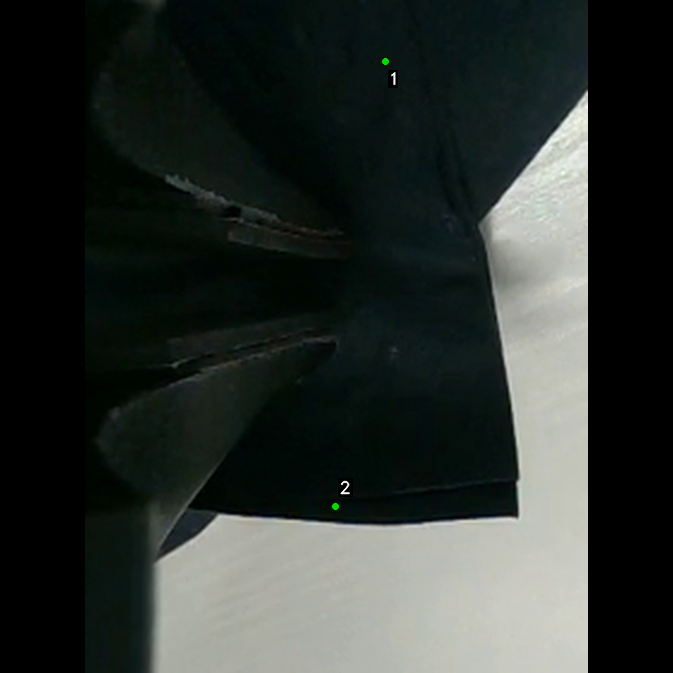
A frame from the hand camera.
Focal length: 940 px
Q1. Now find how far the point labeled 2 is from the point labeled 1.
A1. 6.8 centimetres.

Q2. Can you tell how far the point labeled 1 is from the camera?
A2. 13.2 centimetres.

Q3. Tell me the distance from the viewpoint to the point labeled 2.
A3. 14.9 centimetres.

